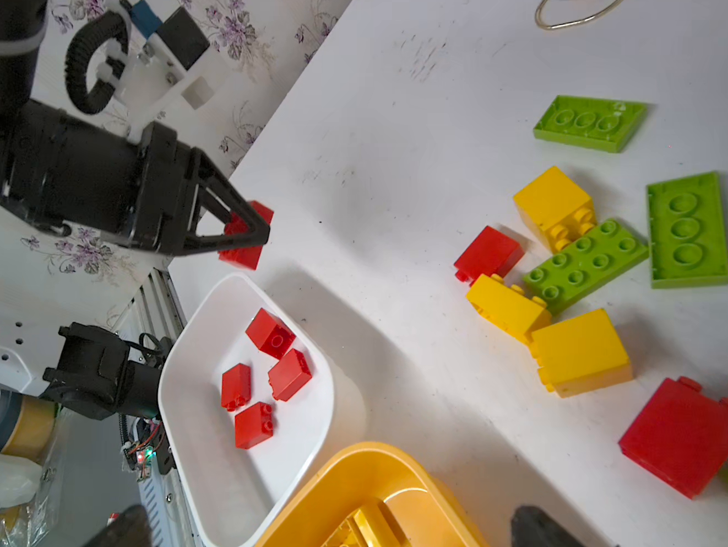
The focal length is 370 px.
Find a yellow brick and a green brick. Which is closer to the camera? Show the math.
Yellow brick: pixel (554, 206), depth ≈ 24.5 cm
Green brick: pixel (686, 229), depth ≈ 21.4 cm
Compare the depths: 21.4 < 24.5
Answer: green brick
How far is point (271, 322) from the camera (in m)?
0.383
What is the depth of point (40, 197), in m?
0.199
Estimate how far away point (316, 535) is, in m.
0.264
